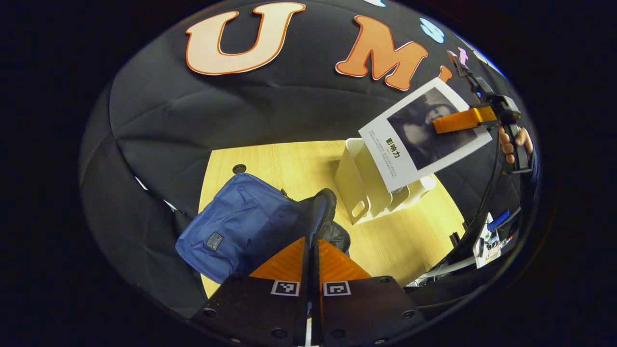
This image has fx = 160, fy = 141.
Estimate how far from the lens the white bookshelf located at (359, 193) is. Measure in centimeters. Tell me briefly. Somewhere near 42.5cm.
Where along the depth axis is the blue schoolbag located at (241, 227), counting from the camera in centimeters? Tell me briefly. Somewhere near 32.5cm.
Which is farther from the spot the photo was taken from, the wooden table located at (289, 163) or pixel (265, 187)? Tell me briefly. The wooden table located at (289, 163) is the farther one.
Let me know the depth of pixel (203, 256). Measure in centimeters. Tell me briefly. Around 23.7cm.
